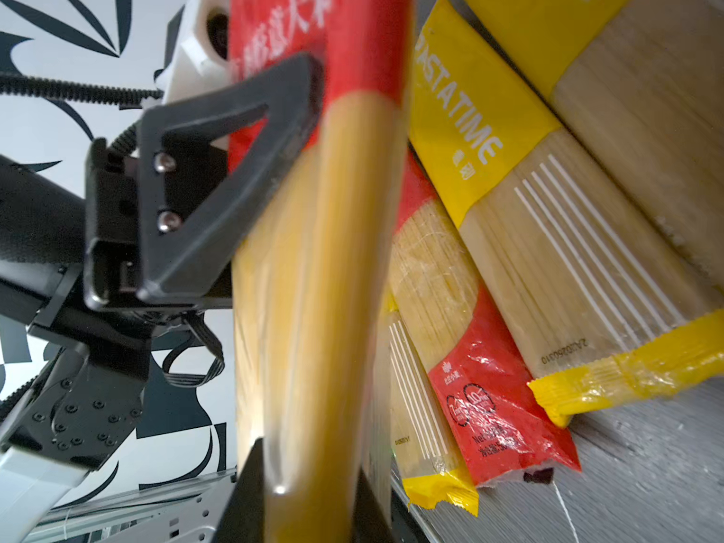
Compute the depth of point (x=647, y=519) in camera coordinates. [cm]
Maybe 18.0cm.

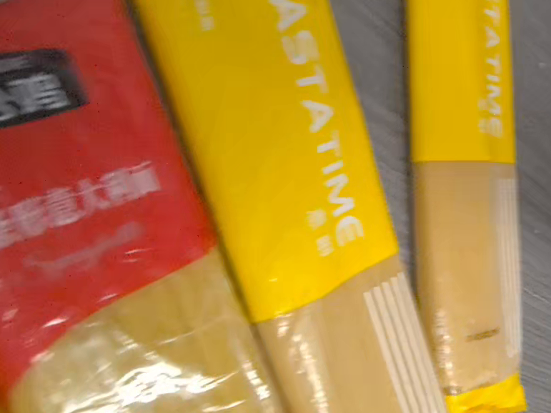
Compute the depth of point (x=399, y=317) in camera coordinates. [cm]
Maybe 25.1cm.

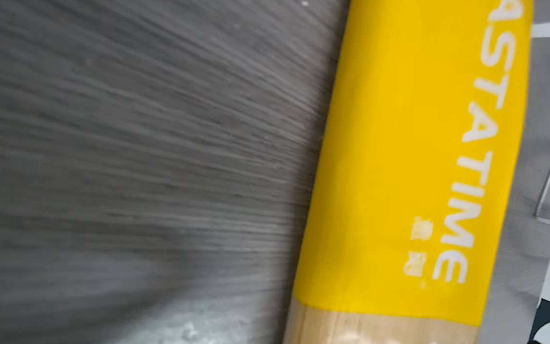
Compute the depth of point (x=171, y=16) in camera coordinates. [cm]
Maybe 9.4cm.

